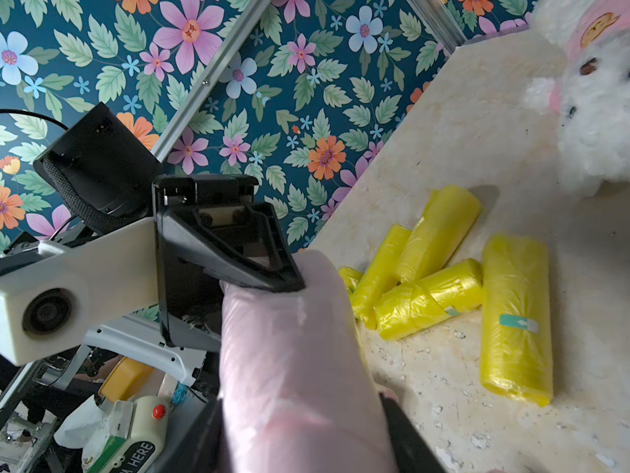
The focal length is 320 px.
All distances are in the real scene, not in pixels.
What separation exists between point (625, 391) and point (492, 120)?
389 mm

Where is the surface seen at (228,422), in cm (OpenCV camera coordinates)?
(-2.4, 4.8, 8.8)

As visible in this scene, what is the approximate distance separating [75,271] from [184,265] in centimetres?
4.8

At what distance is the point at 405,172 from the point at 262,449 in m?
0.61

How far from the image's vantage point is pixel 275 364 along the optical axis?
95 millimetres

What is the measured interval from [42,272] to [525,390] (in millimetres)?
330

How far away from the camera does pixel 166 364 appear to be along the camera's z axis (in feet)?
1.50

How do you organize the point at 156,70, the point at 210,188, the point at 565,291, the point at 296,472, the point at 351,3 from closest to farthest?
1. the point at 296,472
2. the point at 210,188
3. the point at 565,291
4. the point at 156,70
5. the point at 351,3

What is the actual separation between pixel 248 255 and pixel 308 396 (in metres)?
0.09

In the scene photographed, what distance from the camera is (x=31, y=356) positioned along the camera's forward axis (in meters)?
0.13

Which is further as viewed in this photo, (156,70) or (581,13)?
(156,70)

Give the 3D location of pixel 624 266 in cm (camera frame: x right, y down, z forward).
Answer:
(26.6, 2.4, 29.7)

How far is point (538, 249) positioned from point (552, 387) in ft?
0.38

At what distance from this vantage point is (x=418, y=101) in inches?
29.24

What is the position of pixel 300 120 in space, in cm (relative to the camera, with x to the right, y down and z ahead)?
(-3.6, -25.2, 74.5)

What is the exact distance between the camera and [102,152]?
0.648 ft

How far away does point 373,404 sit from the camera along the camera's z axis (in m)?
0.09

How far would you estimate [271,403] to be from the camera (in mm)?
85

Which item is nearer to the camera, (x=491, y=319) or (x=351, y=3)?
(x=491, y=319)

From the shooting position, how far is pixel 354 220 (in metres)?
0.68

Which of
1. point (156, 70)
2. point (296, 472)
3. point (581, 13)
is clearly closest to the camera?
point (296, 472)

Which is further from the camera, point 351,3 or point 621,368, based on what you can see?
point 351,3

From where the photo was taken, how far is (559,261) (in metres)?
0.34
